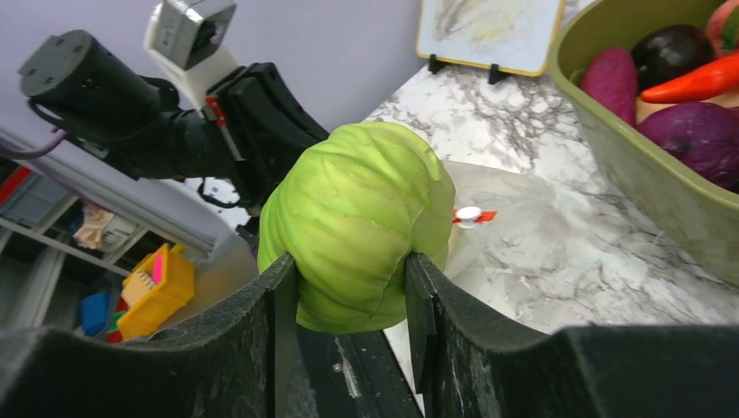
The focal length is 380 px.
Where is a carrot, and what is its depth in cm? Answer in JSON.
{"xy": [712, 78], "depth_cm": 28.3}
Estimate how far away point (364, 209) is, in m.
0.13
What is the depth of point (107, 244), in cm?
211.1
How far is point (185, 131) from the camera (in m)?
0.28
